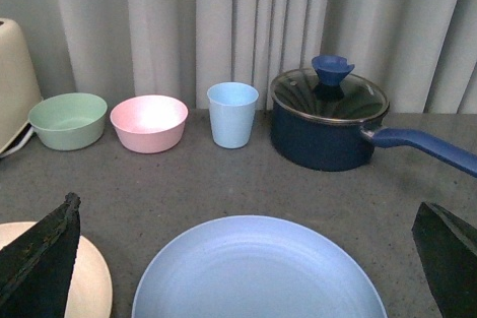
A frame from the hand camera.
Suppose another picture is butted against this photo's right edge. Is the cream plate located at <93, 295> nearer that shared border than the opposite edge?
no
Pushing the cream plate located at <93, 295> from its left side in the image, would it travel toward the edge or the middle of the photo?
the middle
